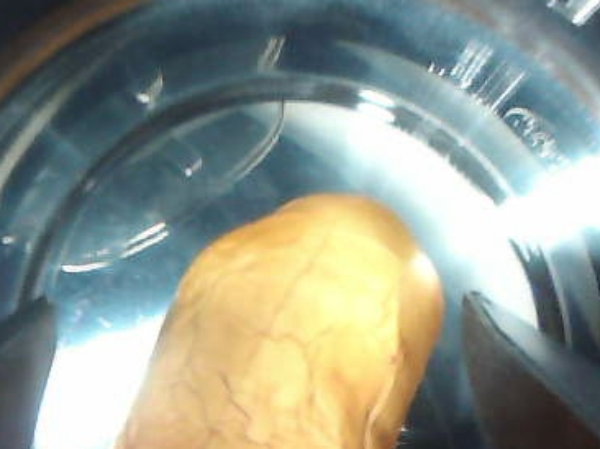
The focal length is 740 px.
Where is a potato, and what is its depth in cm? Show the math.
Location: (300, 331)
Edges: (158, 345), (400, 426)
Span in pixels = √((400 - 158)² + (426 - 345)²) = 255 px
Real span ≈ 4.2 cm
Depth = focal length × real span / span in pixels = 740 × 4.2 / 255 = 12.2 cm
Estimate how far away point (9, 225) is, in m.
0.190
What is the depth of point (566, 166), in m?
0.173
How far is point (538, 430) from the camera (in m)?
0.099
